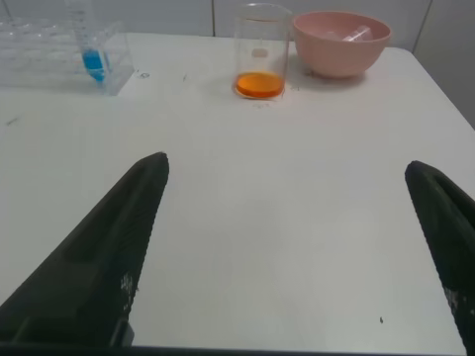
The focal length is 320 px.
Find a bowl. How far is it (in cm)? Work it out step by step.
Pixel: (337, 58)
Opposite edges: (296, 44), (386, 44)
Apparent span = 386 - 296 = 90 px
Actual span: about 12.7 cm
Depth = focal length * actual span / apparent span = 320 * 12.7 / 90 = 45.2 cm
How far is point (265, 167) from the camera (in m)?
0.341
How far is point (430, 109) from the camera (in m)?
0.452
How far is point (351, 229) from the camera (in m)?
0.281
